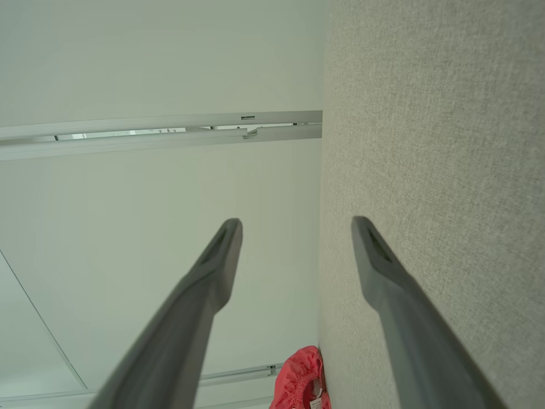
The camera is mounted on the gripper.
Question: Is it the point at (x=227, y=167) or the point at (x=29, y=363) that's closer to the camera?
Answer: the point at (x=227, y=167)

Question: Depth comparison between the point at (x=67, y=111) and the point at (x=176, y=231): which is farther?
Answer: the point at (x=176, y=231)

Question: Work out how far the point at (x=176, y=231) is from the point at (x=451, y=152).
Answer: roughly 82.0 cm

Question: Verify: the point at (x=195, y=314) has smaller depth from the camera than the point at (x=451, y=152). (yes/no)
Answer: yes

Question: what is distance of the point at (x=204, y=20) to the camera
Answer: roughly 63.2 cm

